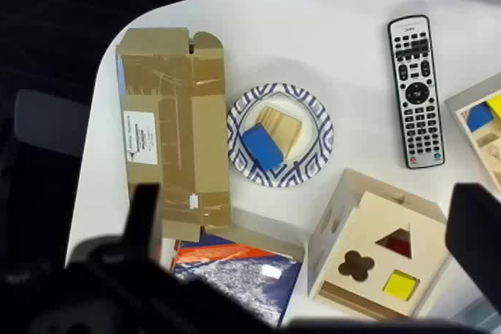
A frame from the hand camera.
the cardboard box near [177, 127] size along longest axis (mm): 300
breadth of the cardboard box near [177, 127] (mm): 146
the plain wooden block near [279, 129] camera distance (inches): 29.7
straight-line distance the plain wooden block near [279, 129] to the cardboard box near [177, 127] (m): 0.147
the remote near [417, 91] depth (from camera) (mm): 700
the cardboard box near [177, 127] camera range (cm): 71.9
